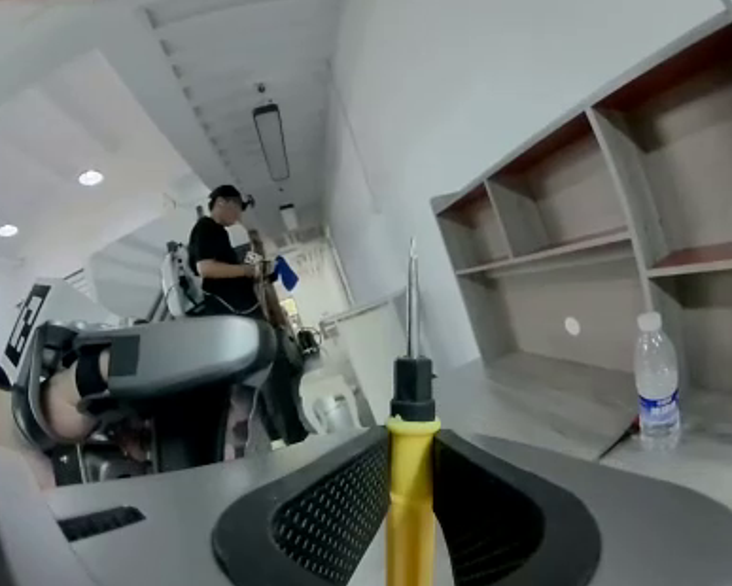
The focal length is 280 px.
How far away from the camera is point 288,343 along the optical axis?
3781 mm

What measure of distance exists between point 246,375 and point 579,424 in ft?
1.89

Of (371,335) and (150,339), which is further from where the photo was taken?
(371,335)

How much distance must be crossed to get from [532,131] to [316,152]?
291.5 cm

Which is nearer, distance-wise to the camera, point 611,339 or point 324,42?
point 611,339

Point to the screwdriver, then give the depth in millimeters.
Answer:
[407, 530], 95 millimeters

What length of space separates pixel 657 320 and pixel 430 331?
1.47m

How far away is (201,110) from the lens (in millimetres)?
1880

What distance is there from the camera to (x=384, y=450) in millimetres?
98

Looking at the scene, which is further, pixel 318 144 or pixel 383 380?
pixel 318 144

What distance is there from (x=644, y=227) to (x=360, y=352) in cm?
122.1

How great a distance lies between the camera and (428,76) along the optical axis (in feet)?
2.79

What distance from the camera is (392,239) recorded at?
5.905ft

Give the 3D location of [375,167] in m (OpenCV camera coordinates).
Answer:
(0.044, -0.772, 1.664)

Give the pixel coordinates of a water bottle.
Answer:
(659, 380)

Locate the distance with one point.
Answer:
[226, 246]

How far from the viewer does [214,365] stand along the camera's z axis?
0.387ft

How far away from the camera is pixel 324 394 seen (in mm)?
1506

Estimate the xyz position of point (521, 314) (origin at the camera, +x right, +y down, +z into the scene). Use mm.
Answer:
(483, 70, 806)

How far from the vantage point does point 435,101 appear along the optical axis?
864mm
